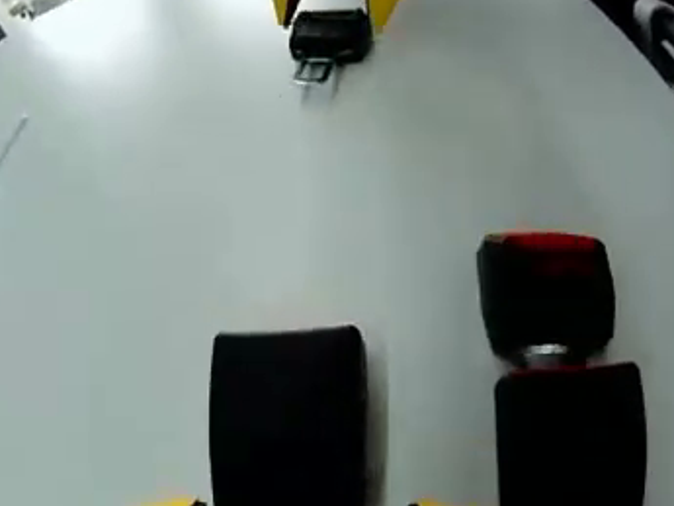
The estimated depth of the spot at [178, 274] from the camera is 18.1 cm.
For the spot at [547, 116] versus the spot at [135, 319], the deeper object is the spot at [547, 116].
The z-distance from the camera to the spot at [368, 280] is 16.9 cm.
